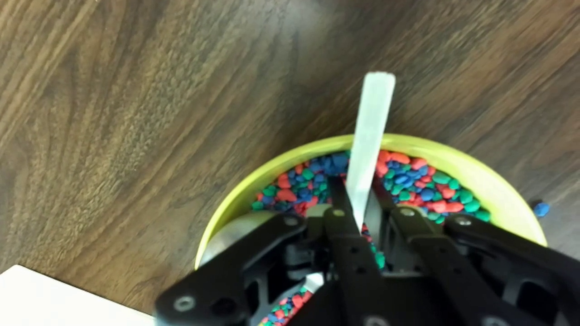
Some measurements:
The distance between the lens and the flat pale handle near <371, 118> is 13.9 centimeters.
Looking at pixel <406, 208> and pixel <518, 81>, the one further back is pixel <518, 81>.
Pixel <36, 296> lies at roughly 24.3 centimeters from the camera.
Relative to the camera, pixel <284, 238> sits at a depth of 11.1 centimeters.
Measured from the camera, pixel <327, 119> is 20.7 centimeters away.
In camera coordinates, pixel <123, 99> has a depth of 21.3 centimeters.
